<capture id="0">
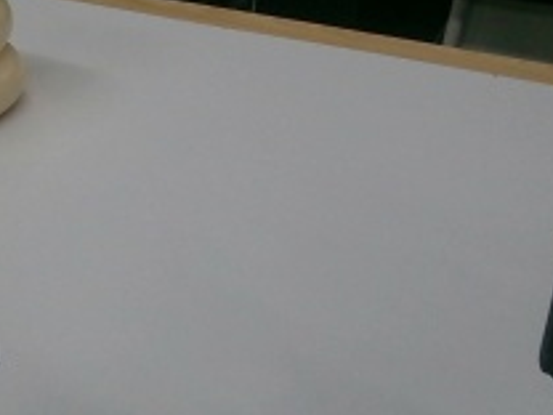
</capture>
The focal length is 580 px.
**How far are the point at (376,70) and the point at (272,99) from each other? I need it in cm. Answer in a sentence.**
From the point at (376,70) to the point at (272,99) it is 8.5cm.

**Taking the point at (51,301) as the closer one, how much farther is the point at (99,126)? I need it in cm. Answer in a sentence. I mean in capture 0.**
The depth of the point at (99,126) exceeds that of the point at (51,301) by 11.2cm.

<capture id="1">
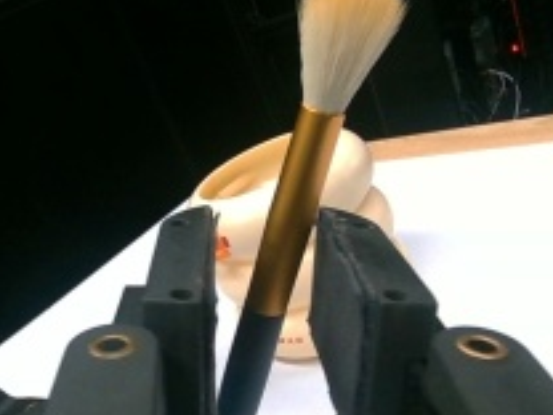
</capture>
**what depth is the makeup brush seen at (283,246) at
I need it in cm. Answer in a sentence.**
The makeup brush seen at (283,246) sits 9.3cm from the camera.

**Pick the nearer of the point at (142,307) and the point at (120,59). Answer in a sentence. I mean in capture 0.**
Of the two, the point at (142,307) and the point at (120,59), the one nearest the camera is the point at (142,307).

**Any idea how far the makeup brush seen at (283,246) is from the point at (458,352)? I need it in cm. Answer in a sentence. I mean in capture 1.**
The distance from the makeup brush seen at (283,246) to the point at (458,352) is 3.3cm.

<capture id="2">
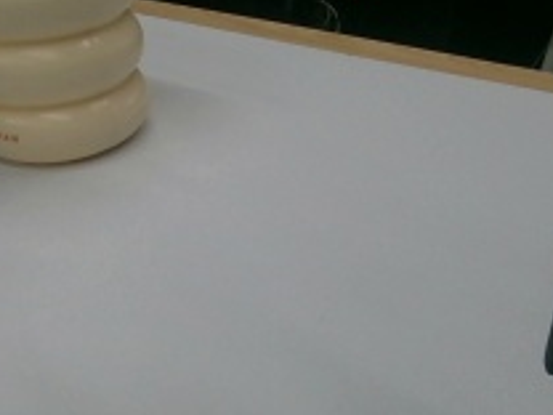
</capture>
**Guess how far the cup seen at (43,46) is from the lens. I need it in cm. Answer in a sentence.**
The range from the camera to the cup seen at (43,46) is 26.2cm.

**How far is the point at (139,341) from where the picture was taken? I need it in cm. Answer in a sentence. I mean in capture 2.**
The estimated depth of the point at (139,341) from the camera is 19.7cm.

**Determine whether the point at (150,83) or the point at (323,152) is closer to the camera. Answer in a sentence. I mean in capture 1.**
Between the point at (150,83) and the point at (323,152), the one more in the foreground is the point at (323,152).

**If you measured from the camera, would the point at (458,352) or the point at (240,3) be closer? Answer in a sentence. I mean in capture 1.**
For the point at (458,352) versus the point at (240,3), closer to the camera is the point at (458,352).

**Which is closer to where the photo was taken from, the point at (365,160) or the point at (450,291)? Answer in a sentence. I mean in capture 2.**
Comparing the point at (365,160) and the point at (450,291), the smaller distance from the camera belongs to the point at (450,291).

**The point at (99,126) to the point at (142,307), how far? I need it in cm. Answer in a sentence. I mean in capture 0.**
In the real scene, the point at (99,126) and the point at (142,307) are separated by 14.8cm, point to point.

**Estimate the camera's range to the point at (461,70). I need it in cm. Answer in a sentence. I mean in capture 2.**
The distance from the camera to the point at (461,70) is 45.9cm.

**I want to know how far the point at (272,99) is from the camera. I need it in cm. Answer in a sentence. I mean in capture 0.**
The point at (272,99) has a depth from the camera of 35.9cm.

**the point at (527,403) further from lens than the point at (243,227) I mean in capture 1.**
no

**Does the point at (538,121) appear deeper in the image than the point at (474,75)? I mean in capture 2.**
no

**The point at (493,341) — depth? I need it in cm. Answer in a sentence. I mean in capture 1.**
In camera coordinates, the point at (493,341) has a depth of 7.1cm.

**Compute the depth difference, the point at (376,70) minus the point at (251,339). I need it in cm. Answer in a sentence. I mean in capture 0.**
The point at (376,70) is more remote from the camera than the point at (251,339) by 19.7cm.

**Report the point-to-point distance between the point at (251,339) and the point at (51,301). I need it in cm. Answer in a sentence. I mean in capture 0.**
A straight line from the point at (251,339) to the point at (51,301) would be 7.8cm long.

